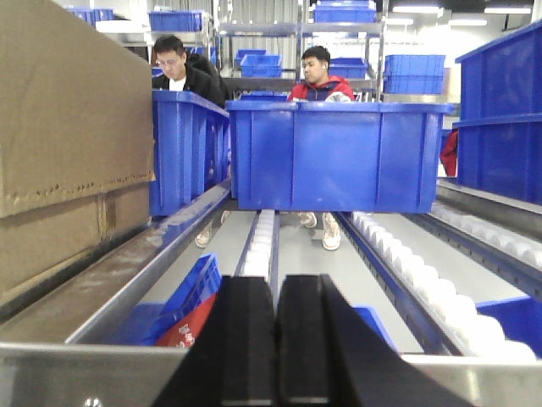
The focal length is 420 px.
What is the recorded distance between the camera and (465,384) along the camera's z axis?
194 mm

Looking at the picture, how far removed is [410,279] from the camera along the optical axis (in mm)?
370

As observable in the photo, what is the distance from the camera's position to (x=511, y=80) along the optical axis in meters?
0.795

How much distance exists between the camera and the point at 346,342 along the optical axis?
0.275 feet

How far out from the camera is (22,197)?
26.8 centimetres

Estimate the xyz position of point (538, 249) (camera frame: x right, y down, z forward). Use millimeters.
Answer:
(262, 59, 413)

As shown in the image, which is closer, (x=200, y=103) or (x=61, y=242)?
(x=61, y=242)

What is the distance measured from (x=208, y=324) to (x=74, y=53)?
302 millimetres

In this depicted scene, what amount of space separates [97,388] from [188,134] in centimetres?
46.3

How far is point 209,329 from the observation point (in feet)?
0.304

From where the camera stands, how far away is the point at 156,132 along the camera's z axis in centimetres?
55.4

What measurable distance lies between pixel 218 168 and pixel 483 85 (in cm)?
57.6

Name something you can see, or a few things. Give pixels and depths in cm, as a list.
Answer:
- roller track (407,263): 40.3 cm

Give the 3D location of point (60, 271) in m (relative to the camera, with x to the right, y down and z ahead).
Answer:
(-0.161, 0.063, 0.323)

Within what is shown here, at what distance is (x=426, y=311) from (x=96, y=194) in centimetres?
29.1

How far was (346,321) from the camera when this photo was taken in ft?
0.305

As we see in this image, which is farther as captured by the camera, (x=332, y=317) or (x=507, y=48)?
(x=507, y=48)

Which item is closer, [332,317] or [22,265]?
[332,317]
